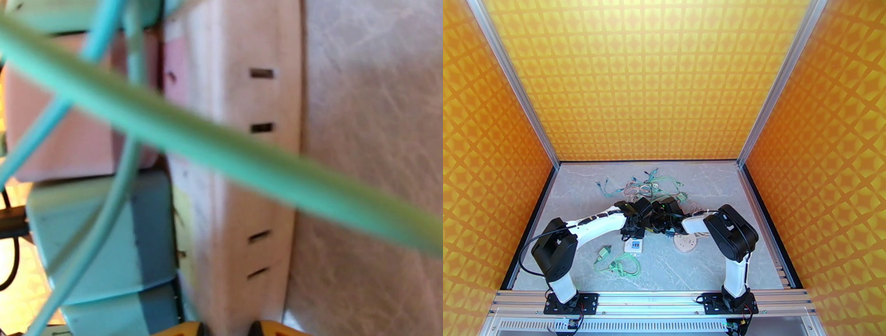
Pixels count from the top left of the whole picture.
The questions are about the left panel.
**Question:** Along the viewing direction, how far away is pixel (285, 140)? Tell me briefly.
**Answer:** 2.9in or so.

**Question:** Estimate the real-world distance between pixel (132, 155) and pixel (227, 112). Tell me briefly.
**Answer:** About 1.3in apart.

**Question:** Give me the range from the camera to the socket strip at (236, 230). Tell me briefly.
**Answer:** 2.8in or so.

